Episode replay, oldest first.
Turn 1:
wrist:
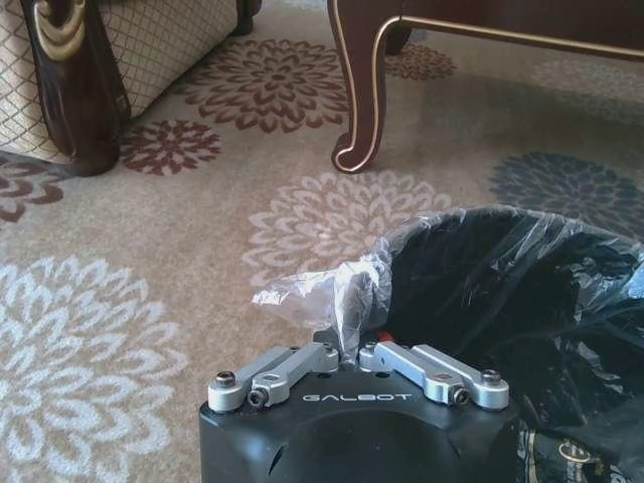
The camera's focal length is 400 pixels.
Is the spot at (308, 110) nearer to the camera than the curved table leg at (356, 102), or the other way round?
the curved table leg at (356, 102)
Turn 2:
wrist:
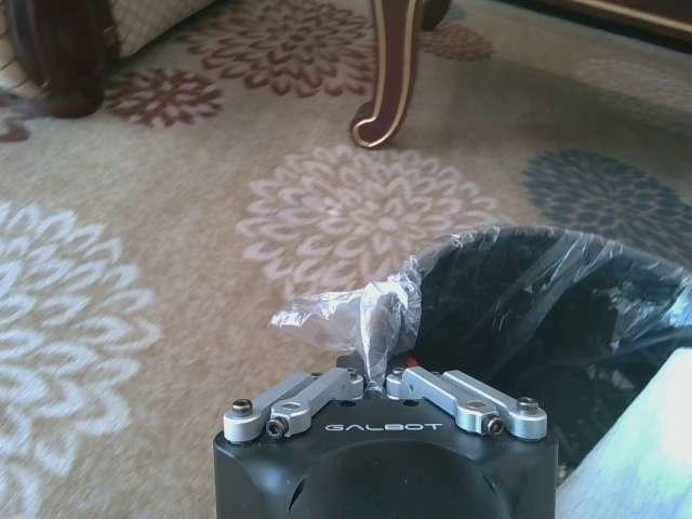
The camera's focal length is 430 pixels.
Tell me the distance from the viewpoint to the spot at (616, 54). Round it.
~141 cm
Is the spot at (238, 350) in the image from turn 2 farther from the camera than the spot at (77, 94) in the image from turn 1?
no
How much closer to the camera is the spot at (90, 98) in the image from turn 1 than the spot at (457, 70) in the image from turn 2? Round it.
41 cm
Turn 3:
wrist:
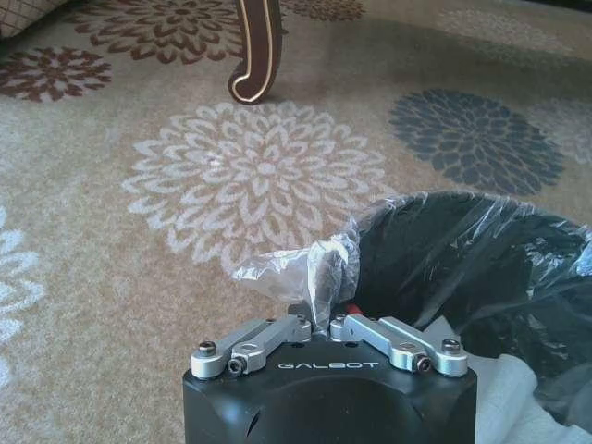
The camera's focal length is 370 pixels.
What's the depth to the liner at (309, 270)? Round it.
~17 cm
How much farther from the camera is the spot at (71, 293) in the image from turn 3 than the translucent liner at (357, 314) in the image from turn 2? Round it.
27 cm
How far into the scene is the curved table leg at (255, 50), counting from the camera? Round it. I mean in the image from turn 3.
~68 cm
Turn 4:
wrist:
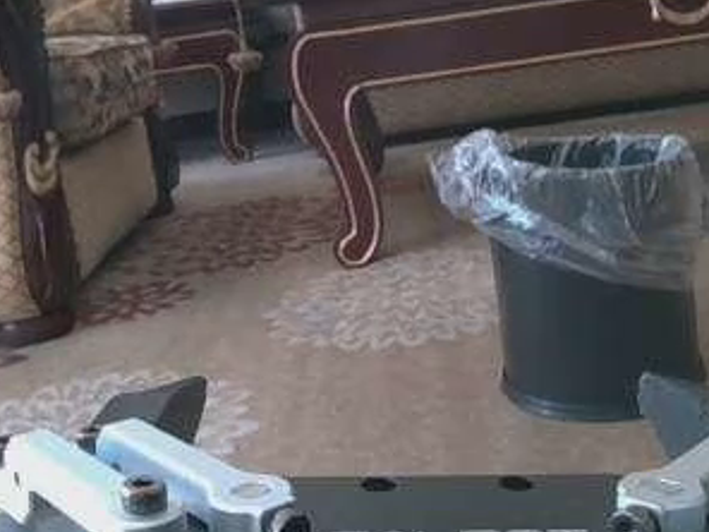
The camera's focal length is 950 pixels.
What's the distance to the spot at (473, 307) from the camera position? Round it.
~138 cm
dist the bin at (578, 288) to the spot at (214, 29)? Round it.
~205 cm
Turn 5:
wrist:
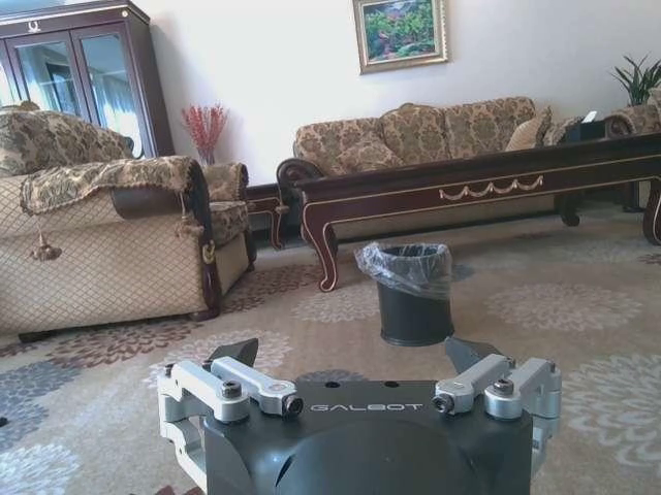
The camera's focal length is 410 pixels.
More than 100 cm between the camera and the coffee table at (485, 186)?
yes
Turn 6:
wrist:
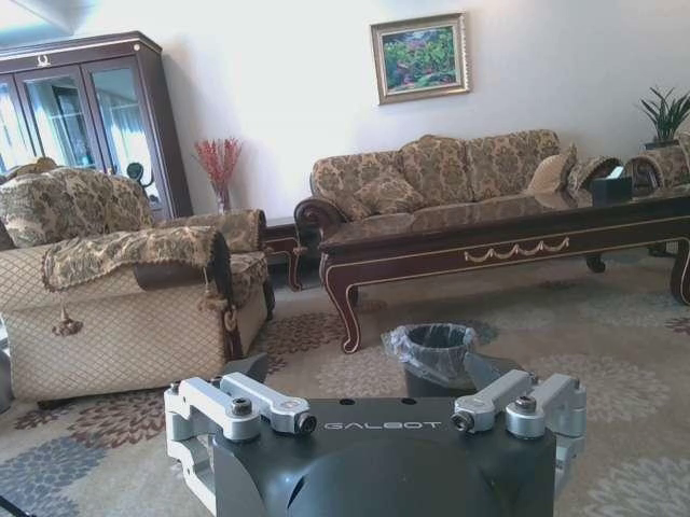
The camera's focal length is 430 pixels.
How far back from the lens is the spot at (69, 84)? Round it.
~329 cm
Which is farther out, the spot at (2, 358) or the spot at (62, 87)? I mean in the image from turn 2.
the spot at (62, 87)
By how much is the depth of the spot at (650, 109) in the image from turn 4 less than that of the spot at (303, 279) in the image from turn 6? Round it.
73 cm
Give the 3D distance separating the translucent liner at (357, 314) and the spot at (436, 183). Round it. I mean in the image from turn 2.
~64 cm
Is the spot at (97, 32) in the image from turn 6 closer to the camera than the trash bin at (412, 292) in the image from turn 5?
no
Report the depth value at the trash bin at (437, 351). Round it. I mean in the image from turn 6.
~119 cm
